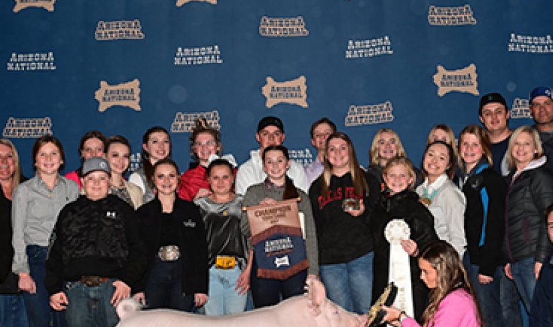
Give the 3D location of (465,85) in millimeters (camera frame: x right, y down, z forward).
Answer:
(1782, -731, 6678)

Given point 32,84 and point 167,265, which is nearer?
point 167,265

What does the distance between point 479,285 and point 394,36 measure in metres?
2.95

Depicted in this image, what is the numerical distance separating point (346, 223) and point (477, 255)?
0.88 metres

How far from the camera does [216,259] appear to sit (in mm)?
4852

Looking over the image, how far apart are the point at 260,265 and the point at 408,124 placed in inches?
101

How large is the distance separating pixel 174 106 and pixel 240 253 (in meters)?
2.39

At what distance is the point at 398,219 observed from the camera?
453 cm

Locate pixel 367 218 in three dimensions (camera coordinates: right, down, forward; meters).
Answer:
(0.62, 0.37, 4.84)

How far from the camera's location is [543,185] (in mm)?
4526

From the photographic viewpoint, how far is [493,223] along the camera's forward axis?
181 inches

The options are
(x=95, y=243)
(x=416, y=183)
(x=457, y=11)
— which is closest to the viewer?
(x=95, y=243)

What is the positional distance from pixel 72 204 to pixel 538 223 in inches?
115

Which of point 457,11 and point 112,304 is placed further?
point 457,11

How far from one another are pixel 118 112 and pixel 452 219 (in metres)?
3.54

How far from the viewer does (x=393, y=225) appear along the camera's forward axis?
4454 mm

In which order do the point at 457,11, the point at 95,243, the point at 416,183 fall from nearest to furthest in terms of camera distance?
the point at 95,243
the point at 416,183
the point at 457,11

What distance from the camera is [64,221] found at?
14.6 ft

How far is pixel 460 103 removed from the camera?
666 centimetres

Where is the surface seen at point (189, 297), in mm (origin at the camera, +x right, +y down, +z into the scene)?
(-555, 855, 4636)

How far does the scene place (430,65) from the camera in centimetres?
675

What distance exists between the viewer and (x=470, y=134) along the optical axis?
4.96 metres

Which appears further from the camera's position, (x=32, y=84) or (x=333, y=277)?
(x=32, y=84)
